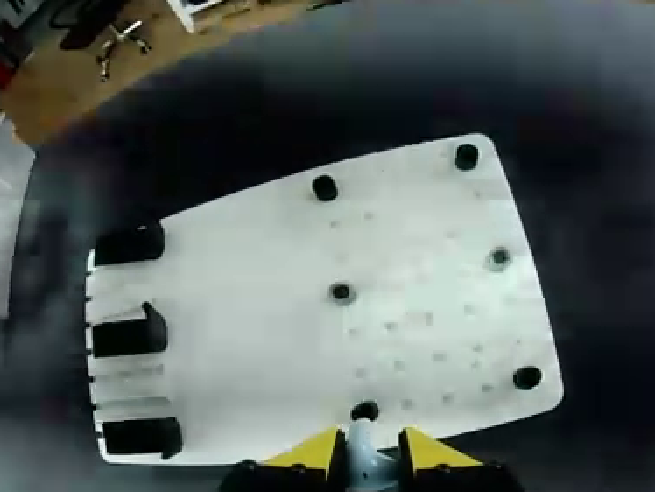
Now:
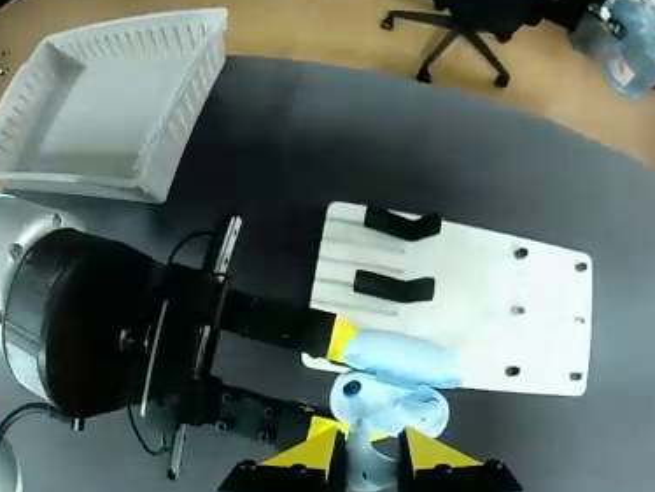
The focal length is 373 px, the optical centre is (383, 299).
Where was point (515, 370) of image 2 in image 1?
[370, 408]
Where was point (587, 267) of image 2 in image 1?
[481, 152]
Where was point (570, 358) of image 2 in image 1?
[500, 342]
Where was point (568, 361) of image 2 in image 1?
[498, 351]
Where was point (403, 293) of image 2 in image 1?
[134, 339]
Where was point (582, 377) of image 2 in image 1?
[544, 372]
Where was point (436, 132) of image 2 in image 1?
[195, 99]
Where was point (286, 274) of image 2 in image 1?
[71, 355]
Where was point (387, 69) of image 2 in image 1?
hidden
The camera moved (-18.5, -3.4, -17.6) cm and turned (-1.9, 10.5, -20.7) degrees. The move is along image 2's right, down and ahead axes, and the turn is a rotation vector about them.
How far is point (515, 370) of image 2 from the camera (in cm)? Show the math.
Same point in image 1: (370, 408)
Lens distortion: too large to triangulate
Depth ≈ 34.1 cm
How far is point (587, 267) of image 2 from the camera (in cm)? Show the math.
Same point in image 1: (481, 152)
Lens distortion: too large to triangulate
Depth ≈ 37.3 cm
